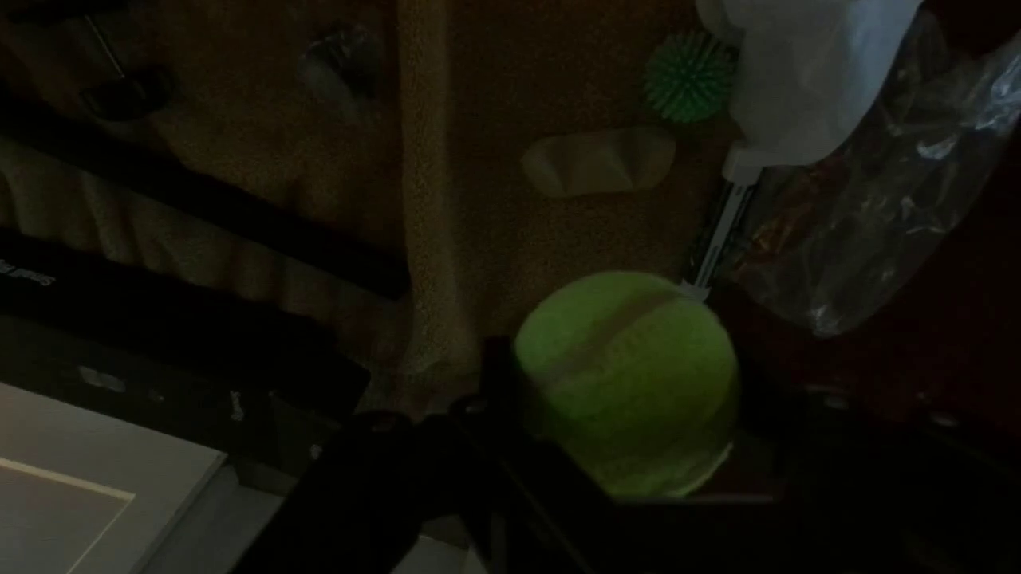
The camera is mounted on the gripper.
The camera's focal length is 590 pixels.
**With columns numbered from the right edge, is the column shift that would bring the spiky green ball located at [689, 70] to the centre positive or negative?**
positive

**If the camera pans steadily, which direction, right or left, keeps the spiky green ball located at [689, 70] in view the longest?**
right

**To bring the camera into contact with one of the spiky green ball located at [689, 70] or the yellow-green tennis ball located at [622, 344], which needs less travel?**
the yellow-green tennis ball

